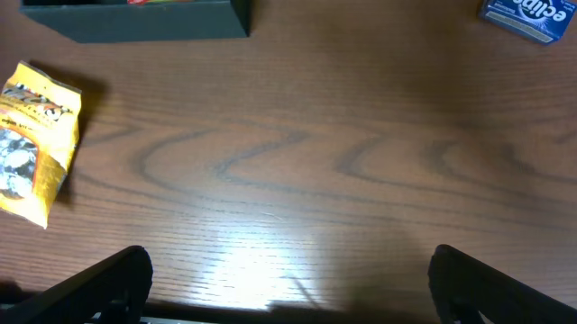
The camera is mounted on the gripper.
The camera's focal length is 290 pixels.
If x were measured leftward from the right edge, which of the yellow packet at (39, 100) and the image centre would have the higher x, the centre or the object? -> the object
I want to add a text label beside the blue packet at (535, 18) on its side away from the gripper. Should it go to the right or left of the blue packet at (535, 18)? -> right
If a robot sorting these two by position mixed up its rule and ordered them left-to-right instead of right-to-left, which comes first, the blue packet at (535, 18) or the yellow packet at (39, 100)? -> the yellow packet
